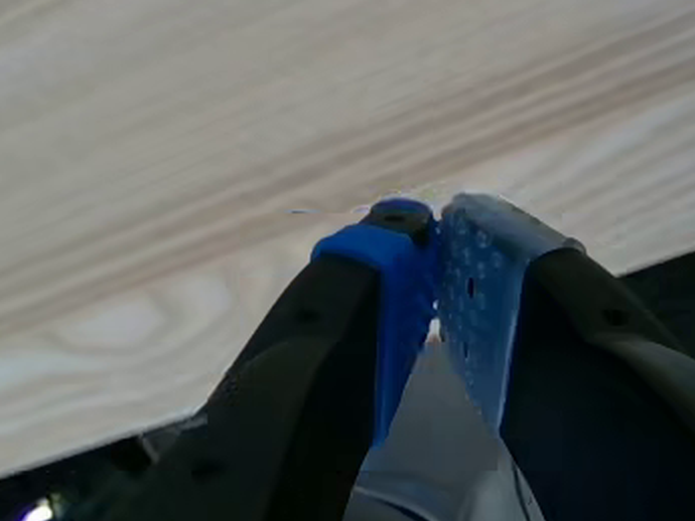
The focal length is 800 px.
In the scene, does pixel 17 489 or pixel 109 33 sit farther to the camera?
pixel 17 489

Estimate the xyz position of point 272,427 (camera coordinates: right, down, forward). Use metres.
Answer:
(-0.007, 0.015, 0.073)

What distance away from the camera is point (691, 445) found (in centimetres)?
6.9

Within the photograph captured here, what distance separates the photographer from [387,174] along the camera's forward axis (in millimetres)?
198

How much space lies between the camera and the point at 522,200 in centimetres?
18.8

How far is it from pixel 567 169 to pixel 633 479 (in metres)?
0.117

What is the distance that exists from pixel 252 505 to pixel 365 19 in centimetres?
15.8

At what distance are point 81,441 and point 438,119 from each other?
13.2 cm

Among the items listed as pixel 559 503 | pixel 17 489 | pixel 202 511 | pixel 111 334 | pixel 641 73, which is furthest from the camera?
pixel 17 489

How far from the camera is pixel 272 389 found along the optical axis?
78mm

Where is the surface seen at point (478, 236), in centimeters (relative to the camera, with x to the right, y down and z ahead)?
(1.8, -0.3, 11.0)

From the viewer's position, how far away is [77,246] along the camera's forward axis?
225 mm

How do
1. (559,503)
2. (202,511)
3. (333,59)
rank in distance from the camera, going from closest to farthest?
(202,511)
(559,503)
(333,59)

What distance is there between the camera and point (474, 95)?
7.52 inches

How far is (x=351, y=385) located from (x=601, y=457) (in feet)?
0.094

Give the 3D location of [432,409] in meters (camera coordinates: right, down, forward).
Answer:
(0.100, 0.174, 0.950)

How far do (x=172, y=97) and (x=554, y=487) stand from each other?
0.158m

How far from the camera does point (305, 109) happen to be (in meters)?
0.204

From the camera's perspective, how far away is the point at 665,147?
17.8cm

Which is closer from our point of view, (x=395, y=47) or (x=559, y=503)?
(x=559, y=503)

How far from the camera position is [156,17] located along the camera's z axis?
217 mm

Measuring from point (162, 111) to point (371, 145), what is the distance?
6.1cm
